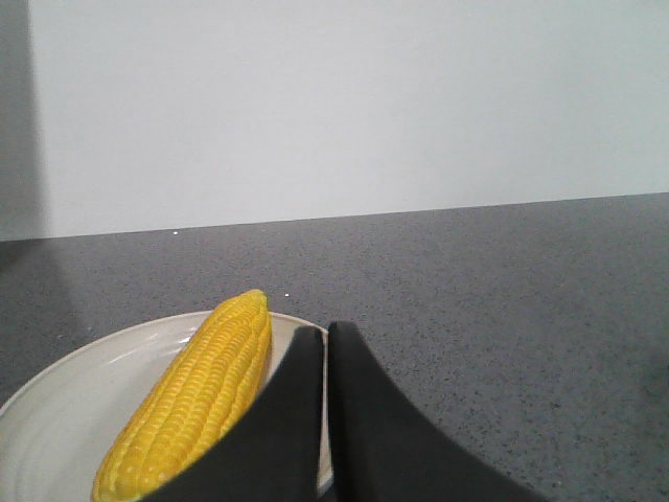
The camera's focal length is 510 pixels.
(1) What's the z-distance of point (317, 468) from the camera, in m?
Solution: 0.067 meters
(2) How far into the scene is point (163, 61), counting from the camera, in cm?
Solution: 58.8 centimeters
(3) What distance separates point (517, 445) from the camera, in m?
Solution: 0.249 meters
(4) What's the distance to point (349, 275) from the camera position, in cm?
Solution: 44.8 centimeters
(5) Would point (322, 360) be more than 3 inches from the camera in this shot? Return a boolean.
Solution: True
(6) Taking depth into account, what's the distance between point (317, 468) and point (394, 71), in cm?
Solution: 59.3 centimeters
